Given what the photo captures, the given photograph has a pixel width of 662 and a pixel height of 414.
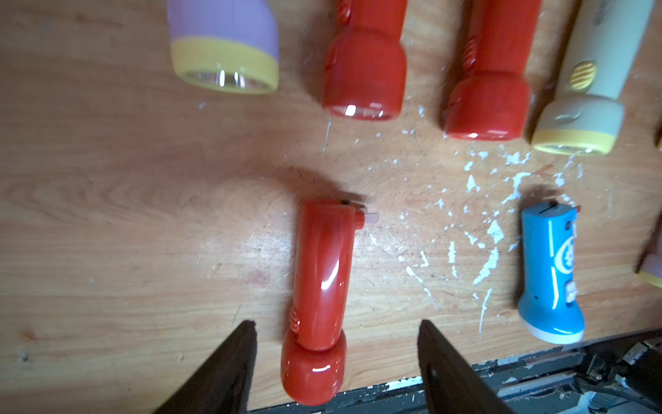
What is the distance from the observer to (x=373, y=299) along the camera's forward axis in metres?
0.196

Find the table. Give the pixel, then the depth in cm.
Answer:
(107, 215), 13.1 cm

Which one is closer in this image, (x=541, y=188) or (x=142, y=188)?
(x=142, y=188)

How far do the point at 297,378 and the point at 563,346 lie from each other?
1.201ft

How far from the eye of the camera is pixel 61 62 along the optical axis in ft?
0.365

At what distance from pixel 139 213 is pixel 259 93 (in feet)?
0.314

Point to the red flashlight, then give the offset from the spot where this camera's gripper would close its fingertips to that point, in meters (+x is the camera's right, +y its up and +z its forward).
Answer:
[319,272], offset (-0.009, 0.011, 0.042)

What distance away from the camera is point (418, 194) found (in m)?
0.183

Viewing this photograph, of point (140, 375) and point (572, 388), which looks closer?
point (140, 375)

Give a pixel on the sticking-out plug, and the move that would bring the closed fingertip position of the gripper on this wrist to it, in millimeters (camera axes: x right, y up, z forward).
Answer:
[370,217], offset (27, 38, 81)

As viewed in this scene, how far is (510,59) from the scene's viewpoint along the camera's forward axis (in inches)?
5.47

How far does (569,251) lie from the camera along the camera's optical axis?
201mm

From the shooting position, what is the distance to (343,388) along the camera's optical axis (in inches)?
8.33

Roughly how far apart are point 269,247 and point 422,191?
12.2 cm

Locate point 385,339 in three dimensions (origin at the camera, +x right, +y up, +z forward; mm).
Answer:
(46, -119, 211)

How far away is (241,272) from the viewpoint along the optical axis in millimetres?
160

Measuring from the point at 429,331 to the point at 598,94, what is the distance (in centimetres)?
20.3

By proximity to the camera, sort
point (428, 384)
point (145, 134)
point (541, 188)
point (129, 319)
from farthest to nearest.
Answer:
point (541, 188) > point (129, 319) > point (145, 134) > point (428, 384)

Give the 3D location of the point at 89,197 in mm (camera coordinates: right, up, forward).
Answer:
(-135, 1, 127)

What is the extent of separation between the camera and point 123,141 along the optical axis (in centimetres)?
12.5
